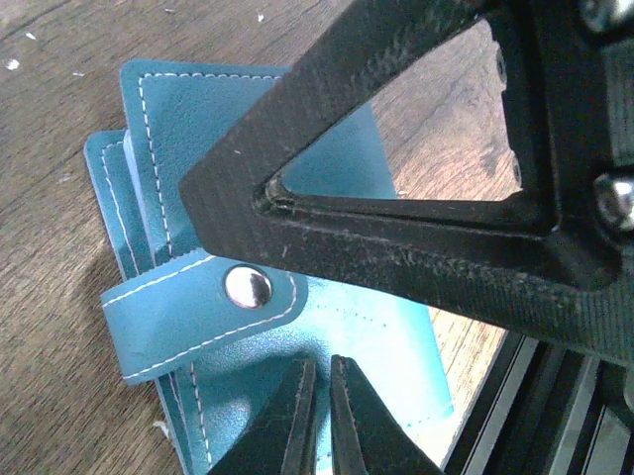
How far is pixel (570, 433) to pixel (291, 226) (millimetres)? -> The distance is about 162 millimetres.
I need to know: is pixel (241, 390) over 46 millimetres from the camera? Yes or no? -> Yes.
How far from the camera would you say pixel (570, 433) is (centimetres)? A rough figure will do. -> Maybe 15 centimetres.
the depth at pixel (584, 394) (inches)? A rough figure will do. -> Around 6 inches.
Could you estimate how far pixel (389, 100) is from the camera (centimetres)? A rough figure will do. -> Maybe 14 centimetres.
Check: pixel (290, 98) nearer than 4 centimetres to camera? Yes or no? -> No.
